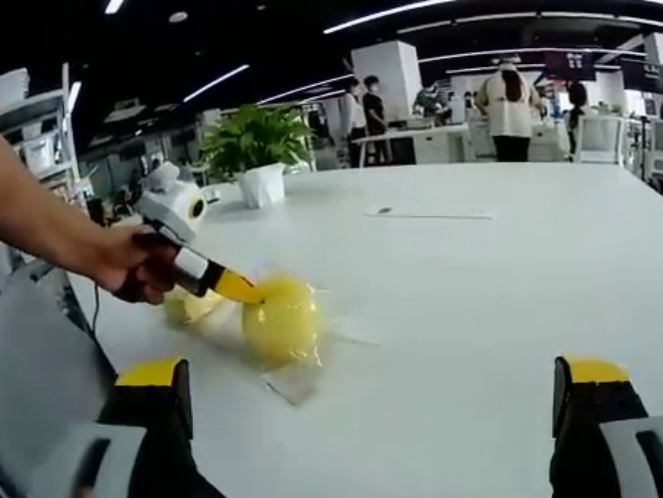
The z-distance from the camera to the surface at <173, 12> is 228.5 cm.
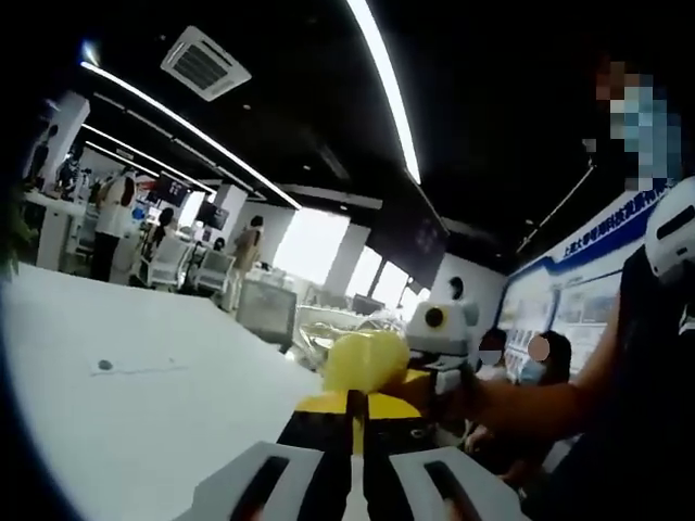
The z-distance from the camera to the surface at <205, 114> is 223.2 cm.
